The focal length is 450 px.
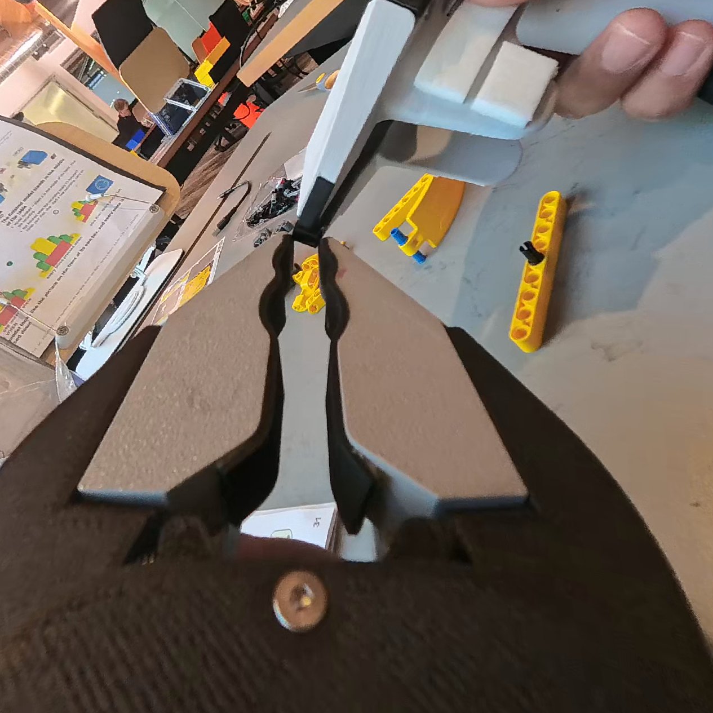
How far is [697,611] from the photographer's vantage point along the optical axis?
0.114 meters

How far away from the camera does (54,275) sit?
0.505m

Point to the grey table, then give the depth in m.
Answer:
(643, 416), 0.137 m

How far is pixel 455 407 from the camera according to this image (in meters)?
0.082

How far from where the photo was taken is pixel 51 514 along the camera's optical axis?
0.062m

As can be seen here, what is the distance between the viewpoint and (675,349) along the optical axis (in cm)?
14.0

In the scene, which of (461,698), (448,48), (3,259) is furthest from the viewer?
(3,259)

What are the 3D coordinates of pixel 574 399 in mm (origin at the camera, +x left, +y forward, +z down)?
(-65, 152, 11)

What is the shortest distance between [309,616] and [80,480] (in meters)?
0.038

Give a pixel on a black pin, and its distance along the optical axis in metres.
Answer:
[531, 253], 0.171 metres

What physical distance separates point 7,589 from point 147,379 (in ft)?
0.115

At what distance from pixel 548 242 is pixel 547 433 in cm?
11.9

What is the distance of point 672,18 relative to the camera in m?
0.133

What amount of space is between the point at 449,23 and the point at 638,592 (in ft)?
0.439

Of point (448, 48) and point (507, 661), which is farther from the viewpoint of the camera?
point (448, 48)

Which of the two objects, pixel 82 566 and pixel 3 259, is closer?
pixel 82 566

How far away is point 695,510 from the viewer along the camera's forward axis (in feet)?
0.398

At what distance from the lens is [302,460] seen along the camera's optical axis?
220 mm

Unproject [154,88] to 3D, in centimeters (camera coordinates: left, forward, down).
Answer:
(89.6, 176.0, -118.8)
